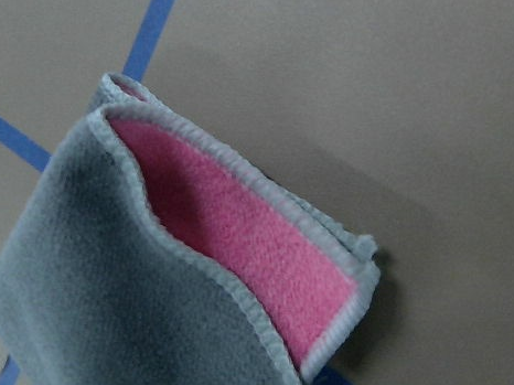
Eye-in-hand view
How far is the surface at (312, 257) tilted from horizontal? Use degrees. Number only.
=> 16
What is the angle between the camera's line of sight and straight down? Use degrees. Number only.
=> 26
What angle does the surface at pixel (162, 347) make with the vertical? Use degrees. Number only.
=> 82
